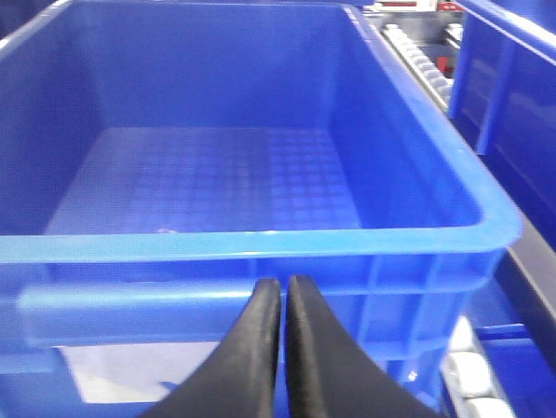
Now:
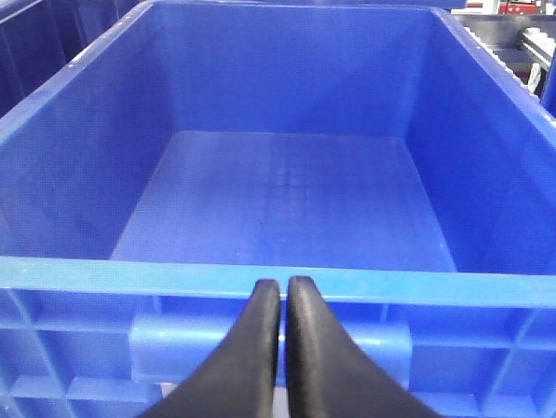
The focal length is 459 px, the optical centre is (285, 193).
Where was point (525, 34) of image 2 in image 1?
[447, 29]
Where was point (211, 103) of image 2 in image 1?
[139, 99]
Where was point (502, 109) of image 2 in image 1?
[390, 95]
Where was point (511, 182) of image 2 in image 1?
[398, 159]
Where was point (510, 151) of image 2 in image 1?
[397, 132]
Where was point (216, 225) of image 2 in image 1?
[142, 216]
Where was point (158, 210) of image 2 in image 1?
[84, 205]
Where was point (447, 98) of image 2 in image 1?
[355, 88]
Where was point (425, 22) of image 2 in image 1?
[336, 18]
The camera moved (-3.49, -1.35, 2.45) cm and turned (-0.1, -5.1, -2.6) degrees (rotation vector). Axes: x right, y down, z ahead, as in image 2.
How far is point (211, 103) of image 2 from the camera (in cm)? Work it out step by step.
In image 1: (139, 99)
Lens distortion: small
Without the rotation = (139, 99) rotated by (0.1, 5.1, 2.6) degrees = (187, 95)
Parallax in x = 187 - 211 = -24 px
Pixels from centre = 187 - 285 = -98 px
Depth = (focal length * move right - pixels from centre * move ahead) / parallax = (459 * (-3.49) - (-98) * 2.45) / (-24) = (-1601.91 - (-240.1)) / (-24) = -1361.81 / (-24) = 56.7 cm
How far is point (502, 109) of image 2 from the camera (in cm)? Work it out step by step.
In image 1: (390, 95)
Lens distortion: small
Without the rotation = (390, 95) rotated by (0.1, 5.1, 2.6) degrees = (439, 98)
Parallax in x = 439 - 502 = -63 px
Pixels from centre = 439 - 285 = 154 px
Depth = (focal length * move right - pixels from centre * move ahead) / parallax = (459 * (-3.49) - 154 * 2.45) / (-63) = (-1601.91 - 377.3) / (-63) = -1979.21 / (-63) = 31.4 cm
